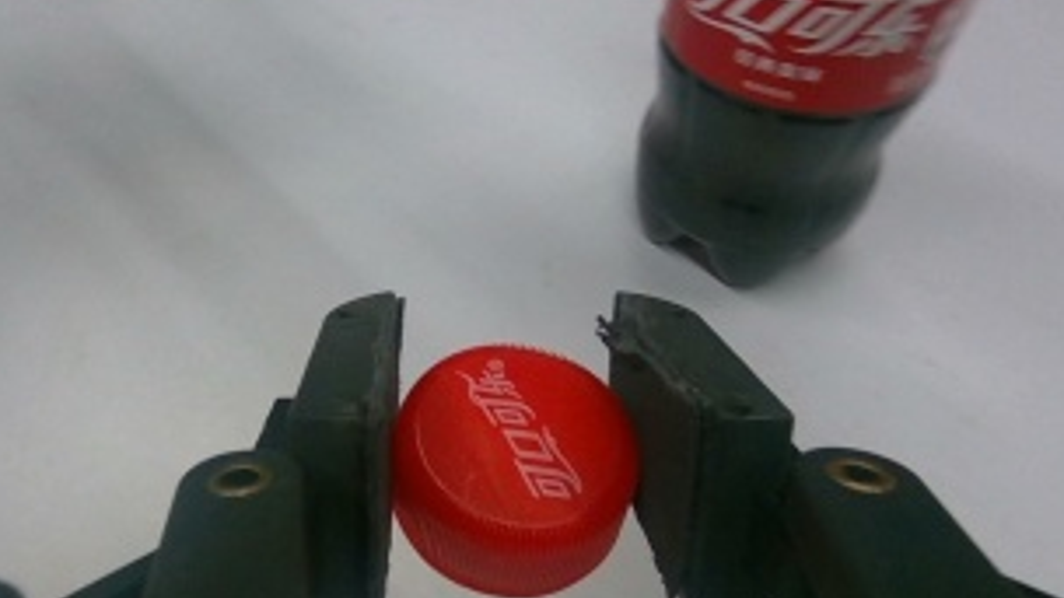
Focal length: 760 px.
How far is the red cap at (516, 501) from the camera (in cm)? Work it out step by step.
Real size: about 2.5 cm
Edge pixels: (516, 347), (516, 596)
Size in pixels = 596 - 347 = 249 px
Distance = focal length * real size / size in pixels = 760 * 2.5 / 249 = 7.6 cm
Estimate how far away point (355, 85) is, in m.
0.278
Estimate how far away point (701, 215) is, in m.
0.196
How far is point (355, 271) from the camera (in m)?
0.228
